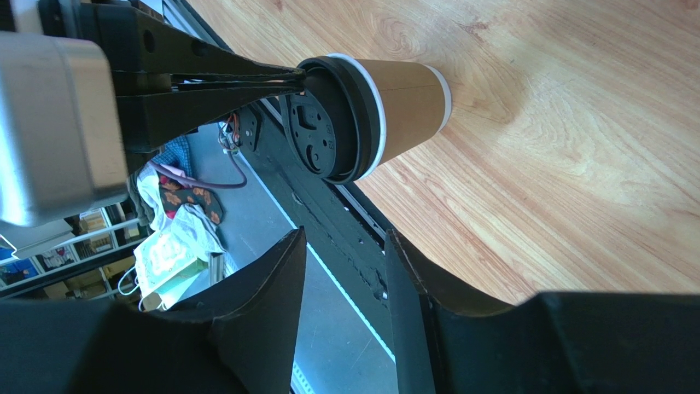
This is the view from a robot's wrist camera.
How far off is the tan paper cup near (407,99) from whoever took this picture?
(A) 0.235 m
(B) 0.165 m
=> A
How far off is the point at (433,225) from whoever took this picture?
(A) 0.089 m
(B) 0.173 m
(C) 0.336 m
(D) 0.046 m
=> C
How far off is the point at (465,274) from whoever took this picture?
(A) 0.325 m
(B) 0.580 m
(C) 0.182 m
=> A
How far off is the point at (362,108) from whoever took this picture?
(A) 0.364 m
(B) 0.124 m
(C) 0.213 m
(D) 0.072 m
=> C
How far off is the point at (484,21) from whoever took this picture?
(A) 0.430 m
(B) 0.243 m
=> B
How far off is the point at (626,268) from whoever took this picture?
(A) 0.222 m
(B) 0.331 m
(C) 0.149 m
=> A
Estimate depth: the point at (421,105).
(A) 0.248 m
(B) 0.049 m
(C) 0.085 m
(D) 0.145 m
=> A
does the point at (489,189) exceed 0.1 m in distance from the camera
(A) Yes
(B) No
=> A
